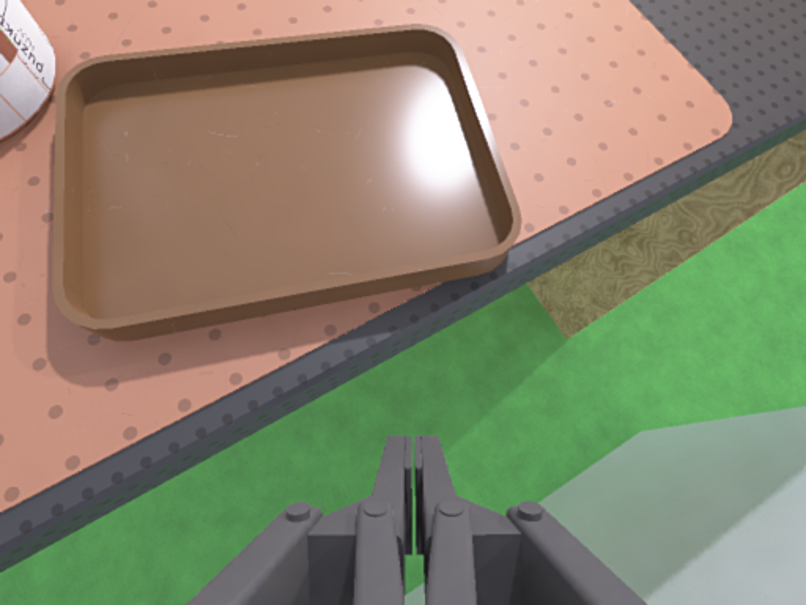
The lateral offset of the tray @ x=271, y=178 from the gripper fingertips is 5.3 centimeters left.
Right now, the surface at x=181, y=141 is 14.7 centimeters from the gripper tips.
Looking down the gripper's axis, the fingertips are behind the tray @ x=271, y=178 by 5.0 centimeters.
The side-to-side move that centers the gripper on the surface at x=57, y=106 is 12.6 centimeters left.
Relative to the jaws, the side-to-side position of the surface at x=140, y=254 is 9.3 centimeters left.
The estimated depth of the surface at x=140, y=254 from the camera is 15.7 centimeters.
